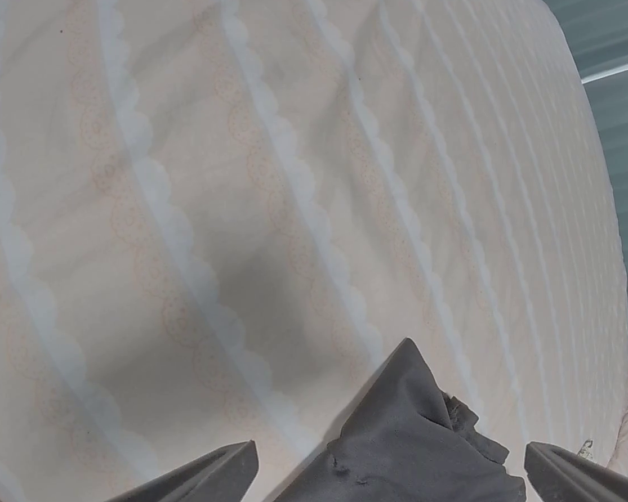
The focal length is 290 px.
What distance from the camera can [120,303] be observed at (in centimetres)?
13.2

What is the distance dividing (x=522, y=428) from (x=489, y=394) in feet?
0.409

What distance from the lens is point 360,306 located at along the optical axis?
7.51 inches

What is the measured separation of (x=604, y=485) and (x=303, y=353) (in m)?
0.156

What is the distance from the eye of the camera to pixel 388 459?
0.161 metres

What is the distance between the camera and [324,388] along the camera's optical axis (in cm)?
17.0

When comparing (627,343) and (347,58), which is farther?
(627,343)

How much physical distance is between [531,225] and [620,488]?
14.91 inches

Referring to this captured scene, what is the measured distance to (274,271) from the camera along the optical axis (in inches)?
6.65

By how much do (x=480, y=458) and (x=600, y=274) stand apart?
680 millimetres

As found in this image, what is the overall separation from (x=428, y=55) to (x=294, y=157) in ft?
0.667

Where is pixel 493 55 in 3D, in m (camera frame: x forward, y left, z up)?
(0.339, -0.234, 0.298)

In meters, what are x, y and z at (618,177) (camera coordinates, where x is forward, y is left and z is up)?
(0.863, -1.308, 0.417)

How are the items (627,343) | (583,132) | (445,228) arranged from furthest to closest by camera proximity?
1. (627,343)
2. (583,132)
3. (445,228)

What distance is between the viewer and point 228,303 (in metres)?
0.155

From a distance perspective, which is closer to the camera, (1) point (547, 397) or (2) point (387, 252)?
(2) point (387, 252)

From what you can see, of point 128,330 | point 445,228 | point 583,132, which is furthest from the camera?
point 583,132

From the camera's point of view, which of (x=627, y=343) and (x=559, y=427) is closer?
(x=559, y=427)

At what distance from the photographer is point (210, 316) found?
151 mm

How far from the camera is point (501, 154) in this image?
0.998 feet

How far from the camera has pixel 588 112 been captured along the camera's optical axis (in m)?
0.664

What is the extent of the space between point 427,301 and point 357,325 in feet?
0.226

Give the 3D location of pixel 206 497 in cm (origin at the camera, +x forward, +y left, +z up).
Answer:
(6.4, 3.4, -6.5)
